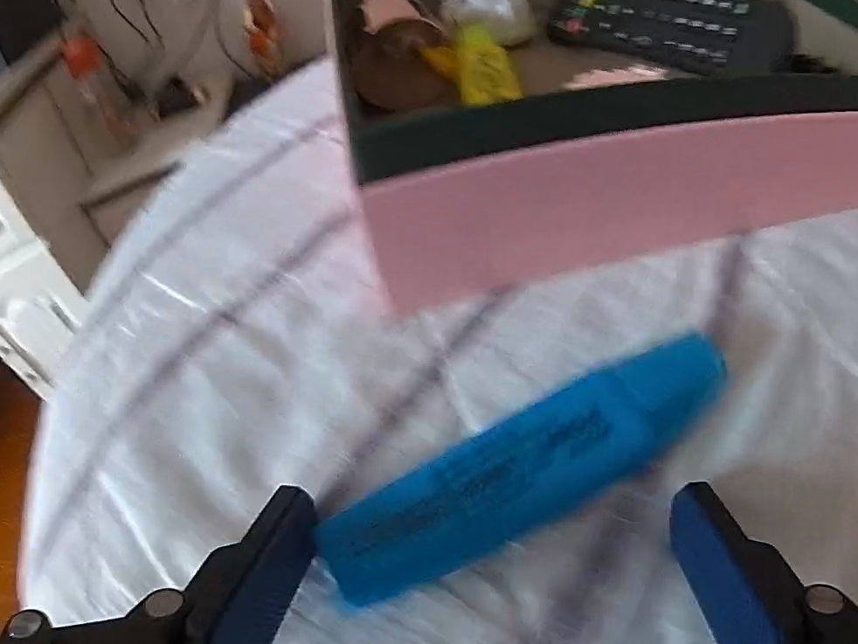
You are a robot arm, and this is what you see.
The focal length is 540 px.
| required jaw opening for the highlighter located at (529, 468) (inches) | 0.9 |
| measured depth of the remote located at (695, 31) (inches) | 7.6 |
